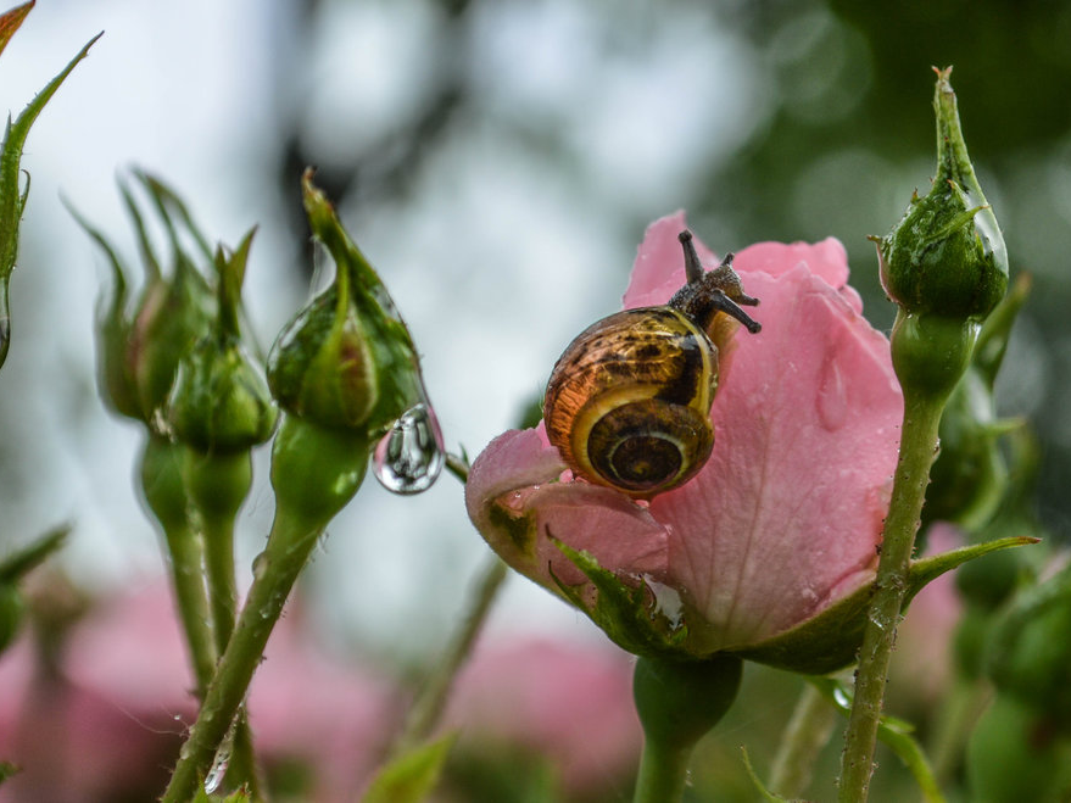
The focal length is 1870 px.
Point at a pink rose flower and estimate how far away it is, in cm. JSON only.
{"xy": [751, 480], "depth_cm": 18.7}
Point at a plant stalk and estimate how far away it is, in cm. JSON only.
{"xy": [887, 591], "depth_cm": 16.8}
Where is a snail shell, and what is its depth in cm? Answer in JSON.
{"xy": [647, 384], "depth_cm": 17.3}
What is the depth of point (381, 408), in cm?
18.3
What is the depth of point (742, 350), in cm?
18.8
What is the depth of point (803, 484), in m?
0.19
